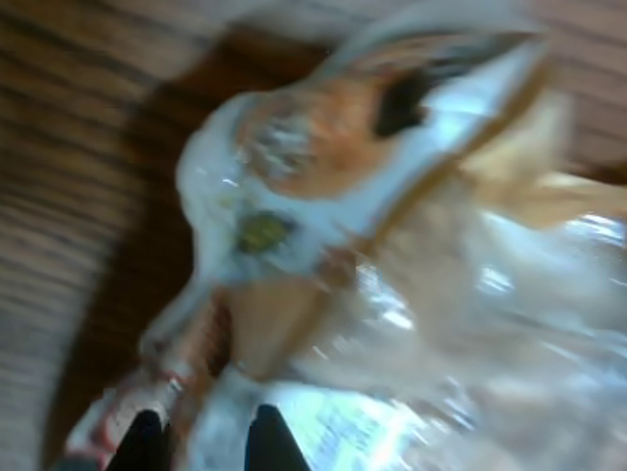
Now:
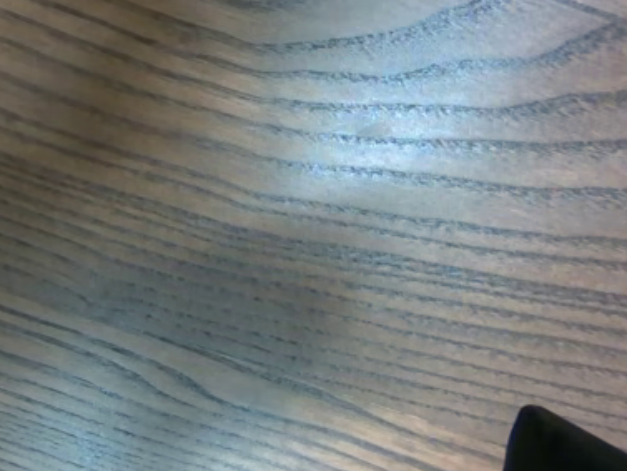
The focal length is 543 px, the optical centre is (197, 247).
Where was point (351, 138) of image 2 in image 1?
out of view
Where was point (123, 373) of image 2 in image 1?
out of view
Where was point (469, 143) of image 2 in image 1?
out of view
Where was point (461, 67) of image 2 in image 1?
out of view
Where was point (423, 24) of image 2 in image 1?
out of view
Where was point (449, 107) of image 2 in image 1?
out of view
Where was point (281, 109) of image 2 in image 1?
out of view
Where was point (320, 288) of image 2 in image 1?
out of view
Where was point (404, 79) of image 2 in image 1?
out of view
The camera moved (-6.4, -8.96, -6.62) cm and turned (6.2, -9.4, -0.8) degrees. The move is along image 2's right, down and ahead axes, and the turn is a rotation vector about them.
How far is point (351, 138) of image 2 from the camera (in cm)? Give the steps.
In image 1: out of view, so can't triangulate
Depth by eye ≈ 14.6 cm
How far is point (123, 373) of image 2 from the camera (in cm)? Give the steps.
In image 1: out of view, so can't triangulate
Depth by eye ≈ 16.7 cm
